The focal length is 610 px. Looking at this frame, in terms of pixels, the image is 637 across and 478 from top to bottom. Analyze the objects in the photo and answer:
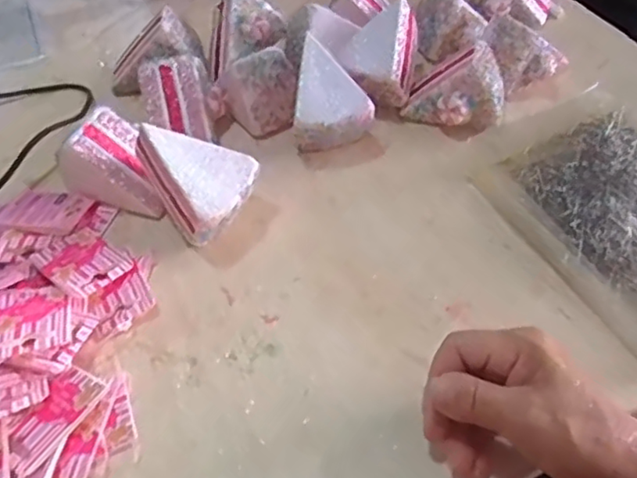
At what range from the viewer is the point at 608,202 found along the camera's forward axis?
17.79 inches

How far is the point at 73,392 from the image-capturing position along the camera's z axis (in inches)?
15.38

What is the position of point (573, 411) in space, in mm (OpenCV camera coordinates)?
(126, 84, 305)

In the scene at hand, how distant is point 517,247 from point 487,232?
0.025m

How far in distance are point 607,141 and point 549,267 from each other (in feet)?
0.446

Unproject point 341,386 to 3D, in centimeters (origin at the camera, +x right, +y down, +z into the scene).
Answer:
(1.6, 9.1, 39.5)

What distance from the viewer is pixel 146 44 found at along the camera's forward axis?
57.3 centimetres

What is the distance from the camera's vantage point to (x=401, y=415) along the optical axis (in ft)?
1.244

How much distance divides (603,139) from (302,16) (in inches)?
11.24

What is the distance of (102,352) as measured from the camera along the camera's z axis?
421 millimetres

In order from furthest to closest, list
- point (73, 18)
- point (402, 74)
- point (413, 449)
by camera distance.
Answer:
point (73, 18), point (402, 74), point (413, 449)

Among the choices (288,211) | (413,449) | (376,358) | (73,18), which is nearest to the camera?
(413,449)

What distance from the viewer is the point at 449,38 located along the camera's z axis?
0.586m

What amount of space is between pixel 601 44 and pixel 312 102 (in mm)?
345

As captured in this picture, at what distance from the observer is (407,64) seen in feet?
1.752

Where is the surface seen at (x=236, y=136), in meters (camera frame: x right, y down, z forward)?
(-0.073, -0.093, 0.549)

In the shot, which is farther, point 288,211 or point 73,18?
point 73,18

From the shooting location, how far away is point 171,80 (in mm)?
523

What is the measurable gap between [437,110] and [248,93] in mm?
166

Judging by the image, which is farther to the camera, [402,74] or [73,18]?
[73,18]

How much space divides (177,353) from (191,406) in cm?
4.0

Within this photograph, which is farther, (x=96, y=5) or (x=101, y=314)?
(x=96, y=5)

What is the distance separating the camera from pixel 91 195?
50.1 cm
